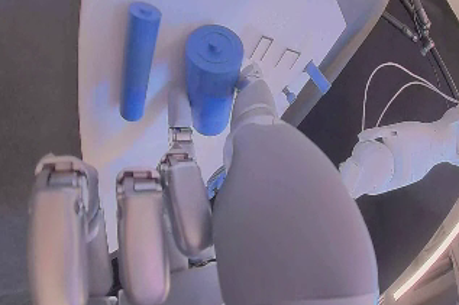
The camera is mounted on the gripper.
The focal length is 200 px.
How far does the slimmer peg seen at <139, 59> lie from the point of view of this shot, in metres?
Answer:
about 0.077 m
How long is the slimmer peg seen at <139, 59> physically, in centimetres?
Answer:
about 4.9 cm
